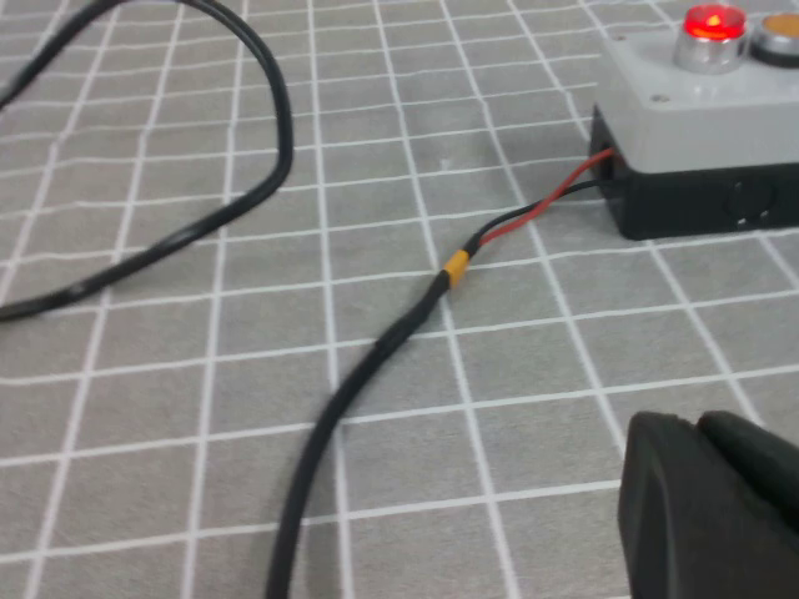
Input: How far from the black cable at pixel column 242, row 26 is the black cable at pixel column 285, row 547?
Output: ~225 mm
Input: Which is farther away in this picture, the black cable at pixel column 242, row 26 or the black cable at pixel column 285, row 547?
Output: The black cable at pixel column 242, row 26 is more distant.
